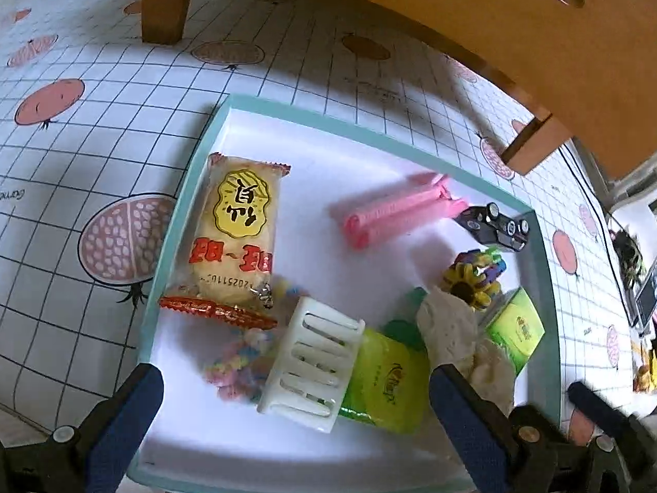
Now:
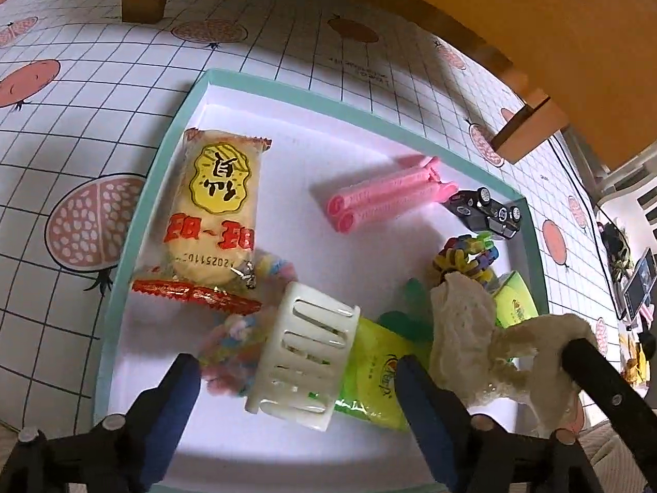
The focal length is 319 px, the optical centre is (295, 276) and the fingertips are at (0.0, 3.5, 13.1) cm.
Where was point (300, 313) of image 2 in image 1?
[310, 325]
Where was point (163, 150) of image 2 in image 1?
[191, 171]
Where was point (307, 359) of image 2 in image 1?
[316, 367]
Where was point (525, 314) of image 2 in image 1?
[530, 330]
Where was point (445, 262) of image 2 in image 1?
[454, 276]
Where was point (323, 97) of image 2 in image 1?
[338, 119]
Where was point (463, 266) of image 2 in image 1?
[471, 279]
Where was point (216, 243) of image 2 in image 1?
[237, 266]
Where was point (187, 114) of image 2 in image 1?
[211, 137]
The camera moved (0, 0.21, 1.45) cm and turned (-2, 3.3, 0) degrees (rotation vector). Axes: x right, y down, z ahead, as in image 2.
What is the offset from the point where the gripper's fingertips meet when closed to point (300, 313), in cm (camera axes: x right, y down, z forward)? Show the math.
In image 1: (310, 325)
Lens distortion: small
With the camera's turn undone = (310, 325) rotated by (2, -3.3, 0) degrees = (292, 314)
Shift in x = 292 - 300 = -8 px, too small to triangulate
Depth by eye ≈ 11.7 cm
Right of the camera = (x - centre x) × depth / focal length = (300 - 295) × 11.7 / 319 = 0.2 cm
Down from the camera = (y - centre y) × depth / focal length = (313 - 276) × 11.7 / 319 = 1.4 cm
From the fingertips = (right, down, depth) - fingertips = (0.2, 1.4, 11.7) - (0.0, 3.5, 13.1) = (0.2, -2.1, -1.4) cm
If I closed now, would that point be between the fingertips? no
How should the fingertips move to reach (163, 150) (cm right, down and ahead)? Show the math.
In image 1: (191, 171)
Lens distortion: too large to triangulate
Depth by eye ≈ 14.4 cm
Right of the camera ≈ -6.8 cm
Down from the camera ≈ -6.5 cm
From the fingertips = (right, down, depth) - fingertips = (-6.8, -6.5, 14.4) - (0.0, 3.5, 13.1) = (-6.8, -10.0, 1.3) cm
If I closed now, would that point be between the fingertips? no
